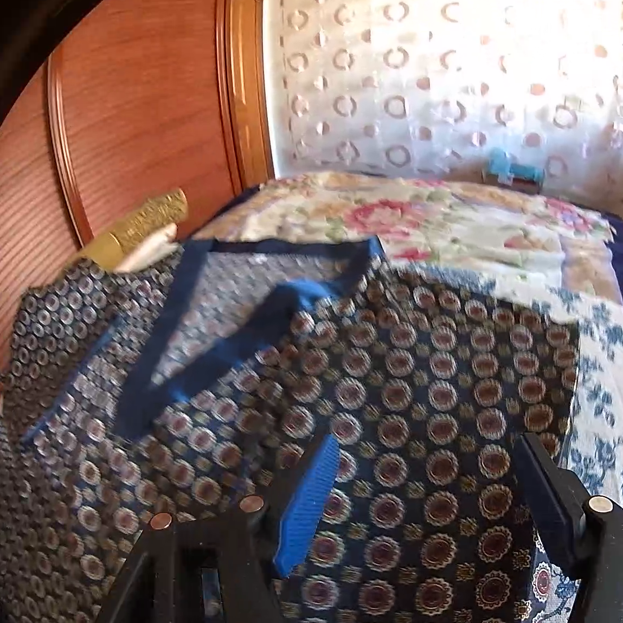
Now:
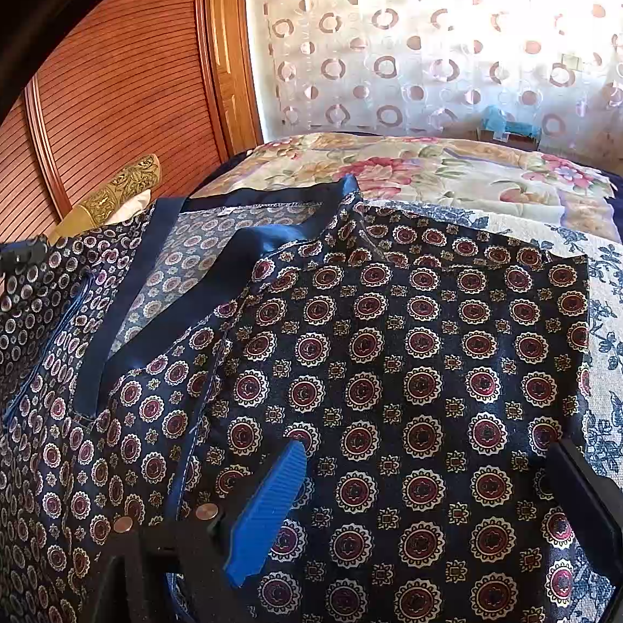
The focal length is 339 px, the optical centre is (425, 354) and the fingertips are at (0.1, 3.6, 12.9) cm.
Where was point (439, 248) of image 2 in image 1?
[454, 311]
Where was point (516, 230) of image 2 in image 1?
[520, 292]
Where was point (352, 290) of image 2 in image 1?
[383, 347]
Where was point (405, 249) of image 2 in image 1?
[425, 310]
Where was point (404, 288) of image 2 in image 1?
[426, 347]
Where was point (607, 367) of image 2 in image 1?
[593, 414]
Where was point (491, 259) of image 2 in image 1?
[498, 322]
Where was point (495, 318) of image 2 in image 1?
[501, 370]
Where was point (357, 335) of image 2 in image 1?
[389, 385]
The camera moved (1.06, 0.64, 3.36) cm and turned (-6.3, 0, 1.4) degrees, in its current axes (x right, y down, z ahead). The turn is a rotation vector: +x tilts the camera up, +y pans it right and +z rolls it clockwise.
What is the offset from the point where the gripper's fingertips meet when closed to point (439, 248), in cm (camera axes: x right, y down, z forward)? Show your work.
In image 1: (454, 311)
Lens distortion: too large to triangulate
Depth: about 16.4 cm
Right of the camera: about 0.7 cm
Down from the camera: about -5.3 cm
From the fingertips = (right, down, depth) - fingertips = (0.7, -5.3, 16.4) - (0.1, 3.6, 12.9) = (0.6, -8.9, 3.5) cm
If I closed now, would that point be between the fingertips? no
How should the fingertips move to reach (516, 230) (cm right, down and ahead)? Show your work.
In image 1: (520, 292)
Lens distortion: too large to triangulate
Depth: about 20.7 cm
Right of the camera: about 6.0 cm
Down from the camera: about -8.2 cm
From the fingertips = (right, down, depth) - fingertips = (6.0, -8.2, 20.7) - (0.1, 3.6, 12.9) = (5.9, -11.8, 7.8) cm
If I closed now, would that point be between the fingertips? no
